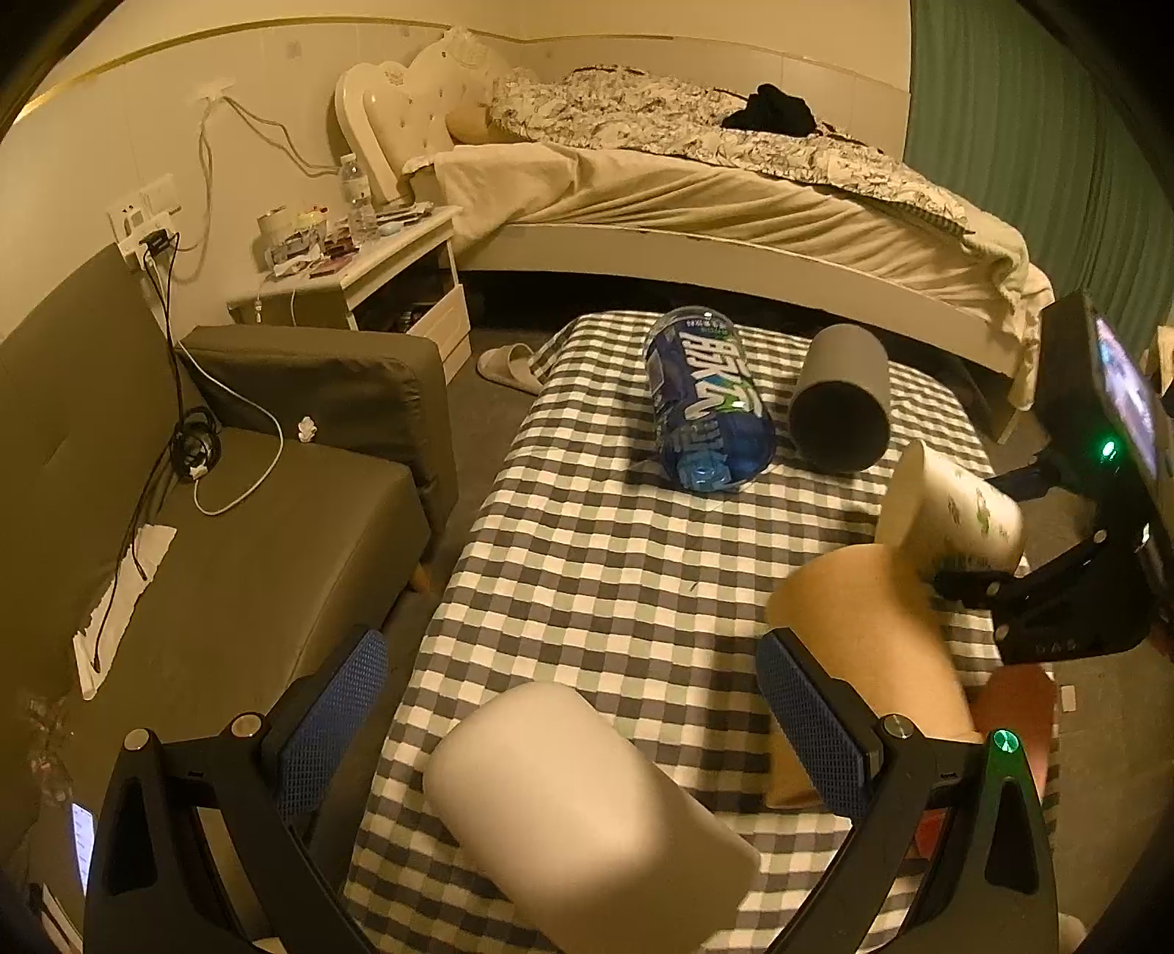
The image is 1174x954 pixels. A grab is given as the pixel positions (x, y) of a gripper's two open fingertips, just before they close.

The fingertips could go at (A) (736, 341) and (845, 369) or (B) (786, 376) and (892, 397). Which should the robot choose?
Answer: B

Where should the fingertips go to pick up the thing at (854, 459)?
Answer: [[787, 365], [894, 409]]

